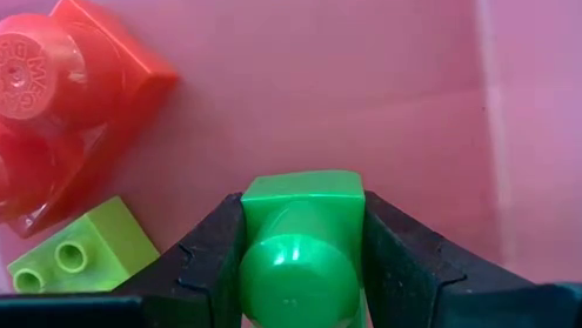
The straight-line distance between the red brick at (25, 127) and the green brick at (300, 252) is 6.8cm.
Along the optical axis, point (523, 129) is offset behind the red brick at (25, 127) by 3.2cm.
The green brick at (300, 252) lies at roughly 7.8cm from the camera.
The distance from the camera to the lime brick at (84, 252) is 10.3cm.
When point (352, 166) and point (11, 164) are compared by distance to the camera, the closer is point (11, 164).
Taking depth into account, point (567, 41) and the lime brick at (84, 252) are 14.7cm apart.
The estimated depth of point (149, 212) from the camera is 12.6cm.
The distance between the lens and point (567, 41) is 11.0cm.
